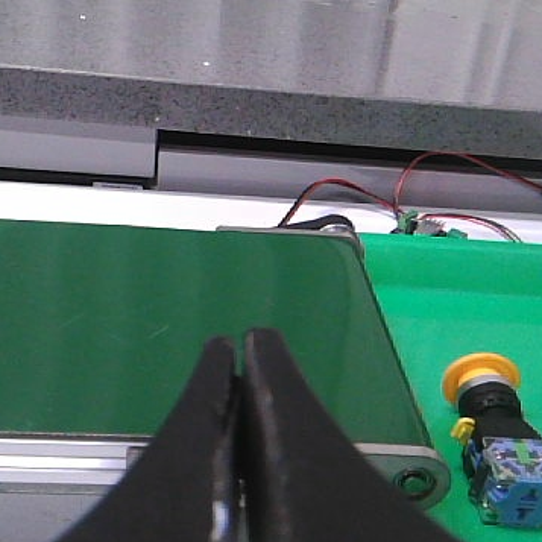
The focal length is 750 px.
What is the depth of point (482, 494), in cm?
32.6
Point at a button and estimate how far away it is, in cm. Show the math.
Location: (501, 438)
Edges: (483, 352), (530, 528)
Apparent span = √((530 - 483)² + (528 - 352)²) = 182 px
Physical span ≈ 8.0 cm
Depth = focal length × physical span / apparent span = 750 × 8.0 / 182 = 33.0 cm
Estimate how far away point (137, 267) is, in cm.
35.4
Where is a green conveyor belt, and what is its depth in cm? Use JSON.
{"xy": [61, 322], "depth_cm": 31.2}
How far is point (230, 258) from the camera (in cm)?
36.9
